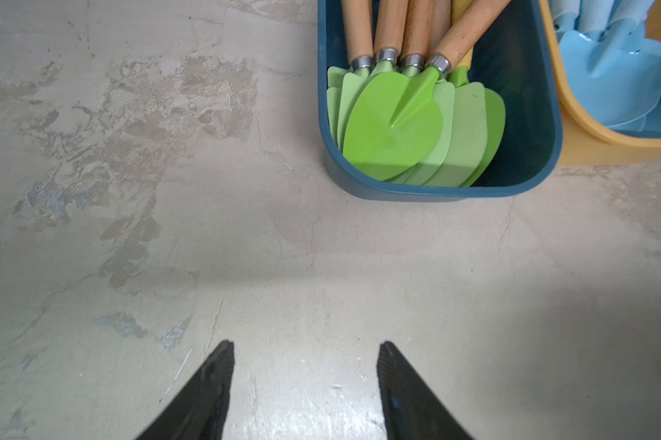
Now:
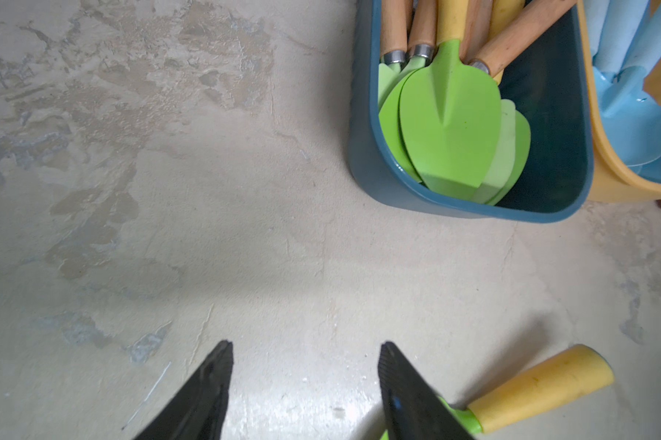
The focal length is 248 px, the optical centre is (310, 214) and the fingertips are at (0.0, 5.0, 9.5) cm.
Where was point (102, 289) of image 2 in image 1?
[138, 293]
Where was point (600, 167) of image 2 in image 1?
[580, 131]
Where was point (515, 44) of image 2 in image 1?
[470, 32]
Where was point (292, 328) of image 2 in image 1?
[289, 317]
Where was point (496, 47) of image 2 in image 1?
[452, 39]
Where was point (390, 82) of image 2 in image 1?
[359, 87]
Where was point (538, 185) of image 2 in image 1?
[518, 158]
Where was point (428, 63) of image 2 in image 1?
[392, 64]
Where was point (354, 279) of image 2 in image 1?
[342, 270]
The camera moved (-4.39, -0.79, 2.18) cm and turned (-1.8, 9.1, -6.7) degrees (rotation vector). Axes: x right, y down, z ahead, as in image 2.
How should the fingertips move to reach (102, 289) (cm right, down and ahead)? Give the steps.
Same point in image 1: (138, 293)
Lens distortion: small
Corrected for the turn = (138, 293) rotated by (1.8, -9.1, 6.7) degrees = (65, 269)
Parallax in x = 65 - 102 = -37 px
Pixels from centre = 65 - 310 = -245 px
Depth = (focal length * move right - pixels from centre * move ahead) / parallax = (248 * (-4.39) - (-245) * 2.18) / (-37) = (-1088.72 - (-534.1)) / (-37) = -554.62 / (-37) = 15.0 cm
Right of the camera ≈ -12.6 cm
Down from the camera ≈ 4.3 cm
Offset = (right, down, depth) - fingertips = (-12.6, 4.3, 15.0) - (0.0, 5.0, 9.5) = (-12.6, -0.7, 5.5) cm
Between the fingers? no
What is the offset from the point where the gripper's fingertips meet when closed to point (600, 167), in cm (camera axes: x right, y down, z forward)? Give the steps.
Same point in image 1: (580, 131)
Lens distortion: small
Corrected for the turn = (580, 131) rotated by (1.8, -9.1, 6.7) degrees = (515, 160)
Parallax in x = 515 - 600 = -85 px
Pixels from centre = 515 - 310 = 205 px
Depth = (focal length * move right - pixels from centre * move ahead) / parallax = (248 * (-4.39) - 205 * 2.18) / (-85) = (-1088.72 - 446.9) / (-85) = -1535.62 / (-85) = 18.1 cm
Right of the camera ≈ 21.4 cm
Down from the camera ≈ -3.2 cm
Offset = (right, down, depth) - fingertips = (21.4, -3.2, 18.1) - (0.0, 5.0, 9.5) = (21.4, -8.2, 8.6) cm
Between the fingers? no
